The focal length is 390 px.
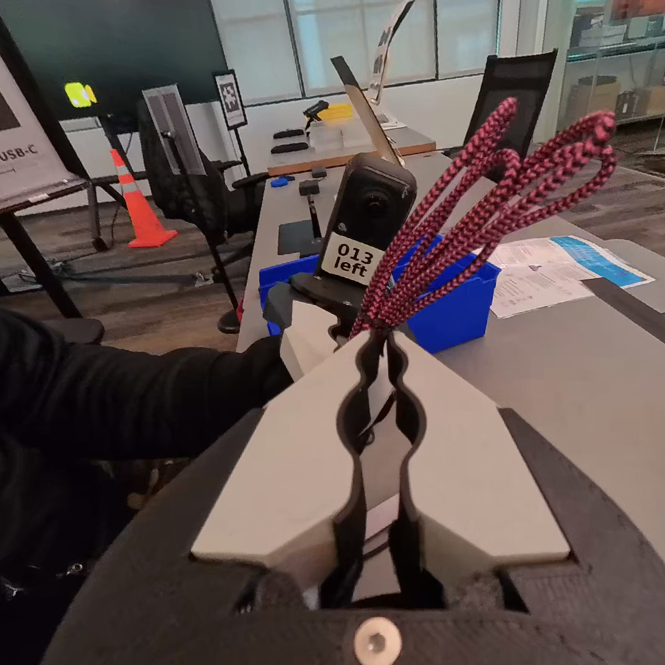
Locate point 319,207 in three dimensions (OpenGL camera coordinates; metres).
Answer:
(-0.027, 0.393, -1.329)

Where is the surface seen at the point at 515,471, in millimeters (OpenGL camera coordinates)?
(37, -28, -72)

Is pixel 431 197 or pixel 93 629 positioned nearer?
pixel 93 629

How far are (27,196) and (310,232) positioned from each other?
1.944 ft

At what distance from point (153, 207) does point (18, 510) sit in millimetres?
4917

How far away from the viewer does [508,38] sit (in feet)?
14.702

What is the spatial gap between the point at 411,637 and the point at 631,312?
650 millimetres

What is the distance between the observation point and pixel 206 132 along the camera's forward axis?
4569 millimetres

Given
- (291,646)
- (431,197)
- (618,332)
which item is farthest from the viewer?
(618,332)

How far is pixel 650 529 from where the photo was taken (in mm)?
278

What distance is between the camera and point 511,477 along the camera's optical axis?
0.070m

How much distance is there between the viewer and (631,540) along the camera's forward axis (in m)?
0.057

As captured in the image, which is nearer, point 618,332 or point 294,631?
point 294,631

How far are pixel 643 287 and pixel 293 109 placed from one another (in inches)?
191.48

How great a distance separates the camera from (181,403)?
14.80 inches

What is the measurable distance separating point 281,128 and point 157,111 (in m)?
3.315

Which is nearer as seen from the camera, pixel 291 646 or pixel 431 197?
pixel 291 646

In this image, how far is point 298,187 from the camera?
1603 millimetres

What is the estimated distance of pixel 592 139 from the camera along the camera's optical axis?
0.087 m

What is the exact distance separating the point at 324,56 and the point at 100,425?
204.20 inches

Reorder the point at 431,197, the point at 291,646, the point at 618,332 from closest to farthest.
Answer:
1. the point at 291,646
2. the point at 431,197
3. the point at 618,332

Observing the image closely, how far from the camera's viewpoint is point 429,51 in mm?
4582

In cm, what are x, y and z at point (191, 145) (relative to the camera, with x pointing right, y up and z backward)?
(-54.5, 73.9, -177.4)
